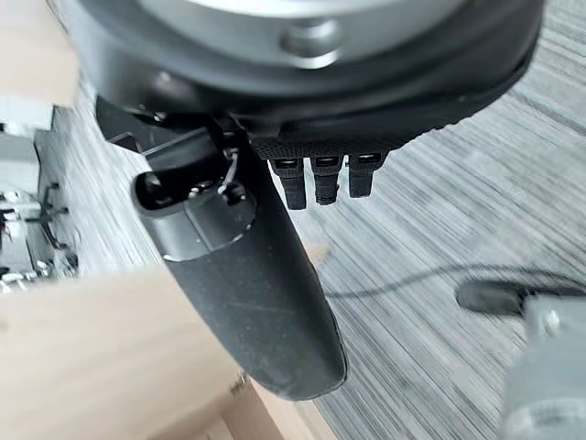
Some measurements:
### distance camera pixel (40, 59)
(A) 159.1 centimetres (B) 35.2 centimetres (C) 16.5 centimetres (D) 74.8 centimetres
(A)

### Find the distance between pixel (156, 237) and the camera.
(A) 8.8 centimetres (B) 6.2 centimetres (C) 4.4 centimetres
(B)

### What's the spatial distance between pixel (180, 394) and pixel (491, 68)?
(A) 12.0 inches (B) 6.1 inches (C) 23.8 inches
(C)

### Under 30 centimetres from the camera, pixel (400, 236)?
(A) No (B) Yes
(A)

